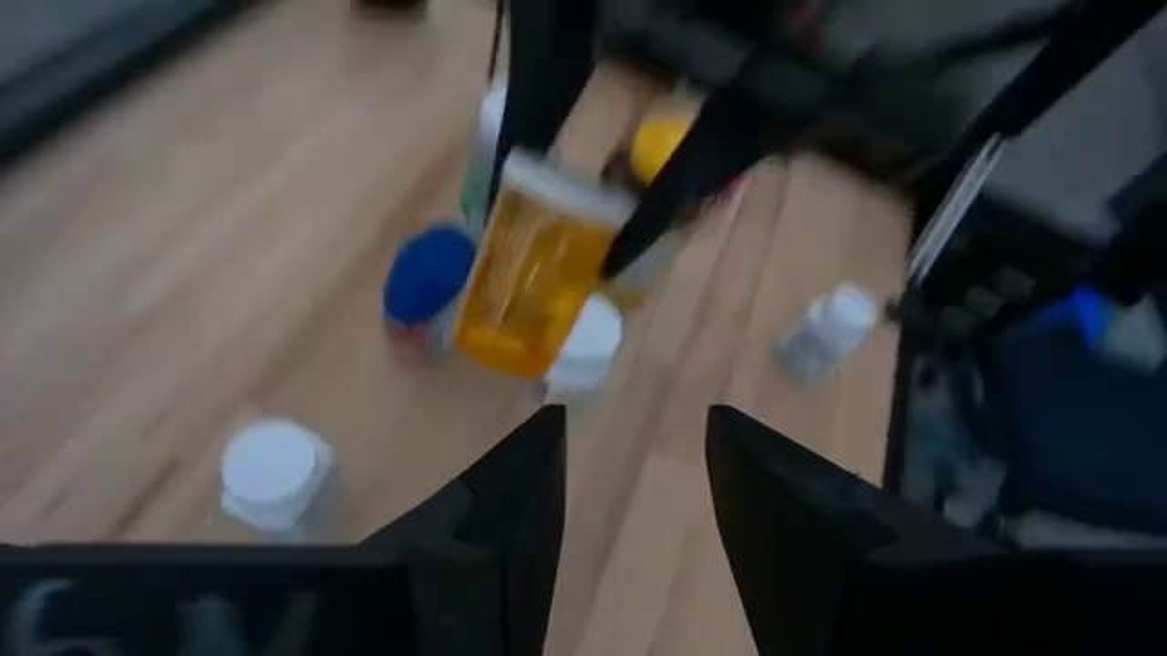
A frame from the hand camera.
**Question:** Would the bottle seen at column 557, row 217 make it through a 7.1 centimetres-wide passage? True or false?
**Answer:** true

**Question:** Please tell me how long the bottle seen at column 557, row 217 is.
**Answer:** ~2.7 inches

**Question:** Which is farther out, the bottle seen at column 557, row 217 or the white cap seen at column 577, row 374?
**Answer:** the white cap

